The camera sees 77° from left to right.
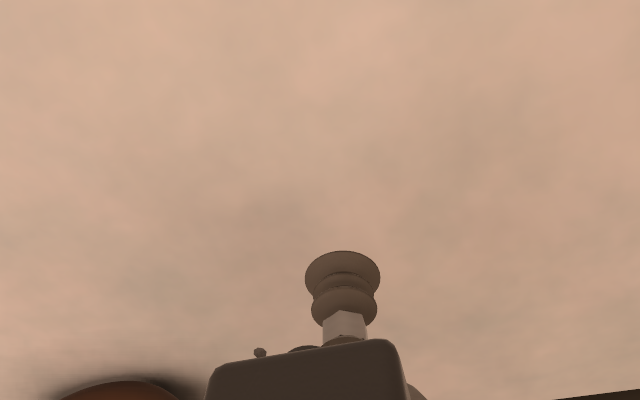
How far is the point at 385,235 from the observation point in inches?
7.26

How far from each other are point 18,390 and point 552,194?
330 mm

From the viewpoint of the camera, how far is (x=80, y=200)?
17.5 centimetres

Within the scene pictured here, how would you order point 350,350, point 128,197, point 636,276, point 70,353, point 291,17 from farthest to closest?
point 70,353 > point 636,276 > point 128,197 > point 291,17 > point 350,350

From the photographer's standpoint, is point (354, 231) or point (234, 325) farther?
point (234, 325)

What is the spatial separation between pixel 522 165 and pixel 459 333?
10.6 centimetres

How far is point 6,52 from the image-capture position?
0.140 m

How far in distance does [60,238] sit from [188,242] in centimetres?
5.9

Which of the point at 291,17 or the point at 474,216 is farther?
the point at 474,216

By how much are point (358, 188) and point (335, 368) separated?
115 mm

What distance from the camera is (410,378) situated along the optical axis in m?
0.248

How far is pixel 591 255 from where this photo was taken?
190 millimetres

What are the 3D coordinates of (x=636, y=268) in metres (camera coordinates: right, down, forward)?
(0.153, 0.033, 0.195)

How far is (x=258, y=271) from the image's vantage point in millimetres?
198

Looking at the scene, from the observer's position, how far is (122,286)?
0.204 meters

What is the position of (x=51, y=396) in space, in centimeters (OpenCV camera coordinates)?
(-17.5, 12.8, 26.2)

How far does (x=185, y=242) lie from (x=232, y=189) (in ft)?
0.128

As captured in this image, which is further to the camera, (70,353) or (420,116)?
(70,353)

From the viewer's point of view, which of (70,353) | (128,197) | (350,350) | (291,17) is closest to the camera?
(350,350)

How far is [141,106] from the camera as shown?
0.151 m

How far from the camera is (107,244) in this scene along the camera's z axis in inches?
7.43

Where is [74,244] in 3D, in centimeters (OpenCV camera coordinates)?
(-11.5, 2.1, 18.9)

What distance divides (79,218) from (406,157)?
0.479ft
